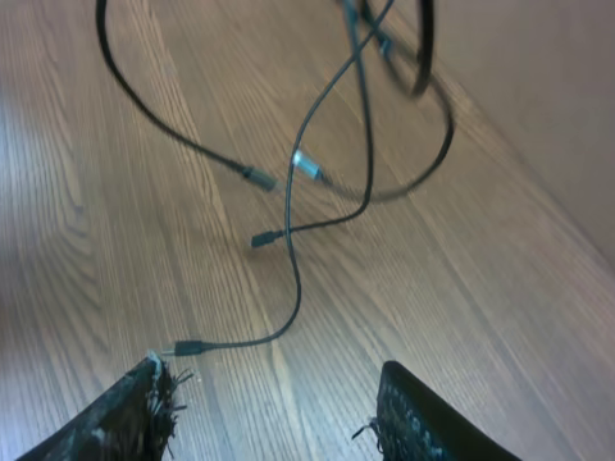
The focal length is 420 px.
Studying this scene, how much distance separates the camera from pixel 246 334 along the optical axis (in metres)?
0.424

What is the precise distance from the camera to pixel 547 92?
0.487 meters

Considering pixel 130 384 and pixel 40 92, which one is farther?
pixel 40 92

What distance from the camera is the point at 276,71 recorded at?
2.004ft

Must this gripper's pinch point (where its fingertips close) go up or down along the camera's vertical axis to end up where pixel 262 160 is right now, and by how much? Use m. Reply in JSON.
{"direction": "up", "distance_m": 0.124}

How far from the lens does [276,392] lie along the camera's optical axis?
400 millimetres

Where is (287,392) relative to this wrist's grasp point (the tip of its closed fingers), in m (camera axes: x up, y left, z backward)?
(-0.122, 0.013, -0.306)

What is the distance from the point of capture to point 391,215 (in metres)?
0.501

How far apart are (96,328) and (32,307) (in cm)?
7.8

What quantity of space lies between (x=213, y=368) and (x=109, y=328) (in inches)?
4.67

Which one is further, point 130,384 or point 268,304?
point 268,304

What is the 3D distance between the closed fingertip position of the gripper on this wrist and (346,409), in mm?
333

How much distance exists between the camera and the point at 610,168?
1.470 feet

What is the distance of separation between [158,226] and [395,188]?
290 millimetres

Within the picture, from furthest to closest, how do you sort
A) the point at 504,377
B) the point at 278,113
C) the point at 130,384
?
the point at 278,113
the point at 504,377
the point at 130,384

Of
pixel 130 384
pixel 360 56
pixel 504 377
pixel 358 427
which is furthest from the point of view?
pixel 360 56

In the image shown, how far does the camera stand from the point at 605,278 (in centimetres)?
47.6

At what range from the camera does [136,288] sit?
0.442 metres

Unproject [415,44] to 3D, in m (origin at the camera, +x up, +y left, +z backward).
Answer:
(0.288, -0.166, -0.650)

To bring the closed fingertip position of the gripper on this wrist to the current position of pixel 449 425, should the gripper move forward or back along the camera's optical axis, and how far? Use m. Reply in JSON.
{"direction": "back", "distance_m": 0.028}

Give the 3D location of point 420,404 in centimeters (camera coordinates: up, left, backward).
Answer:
(-3.0, -2.0, -7.3)

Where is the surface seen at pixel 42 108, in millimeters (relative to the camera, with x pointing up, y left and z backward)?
(174, 376, -561)

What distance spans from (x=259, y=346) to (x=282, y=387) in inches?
1.80

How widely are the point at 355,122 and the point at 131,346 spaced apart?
39.4cm

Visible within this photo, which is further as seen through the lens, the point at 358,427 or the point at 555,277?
the point at 555,277

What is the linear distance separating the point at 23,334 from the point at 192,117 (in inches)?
13.17

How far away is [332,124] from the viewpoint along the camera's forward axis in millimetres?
565
